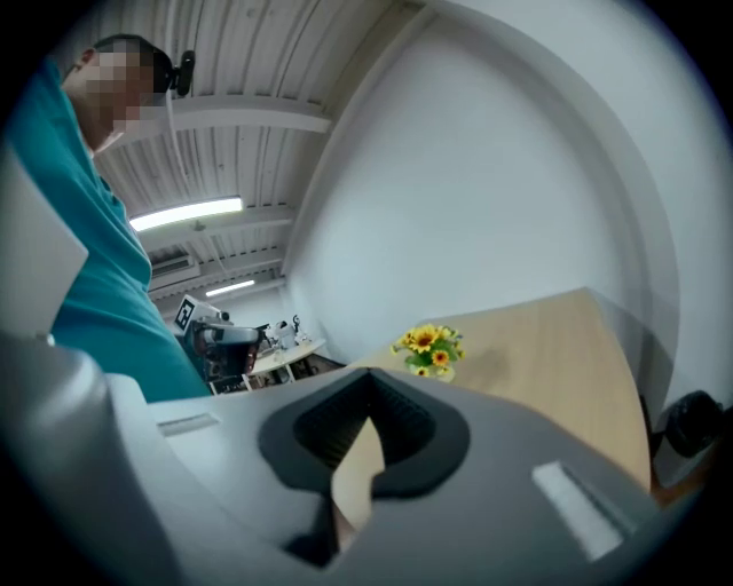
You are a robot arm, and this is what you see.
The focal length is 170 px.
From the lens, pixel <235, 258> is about 3464 mm away.
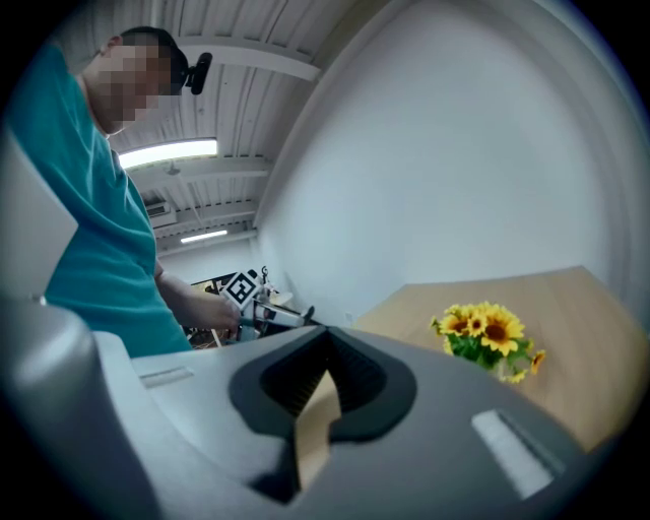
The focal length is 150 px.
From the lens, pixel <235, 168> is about 1971 mm away.
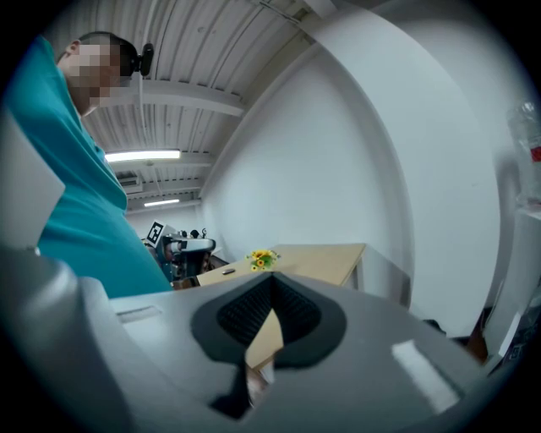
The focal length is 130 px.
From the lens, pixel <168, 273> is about 235 mm away.
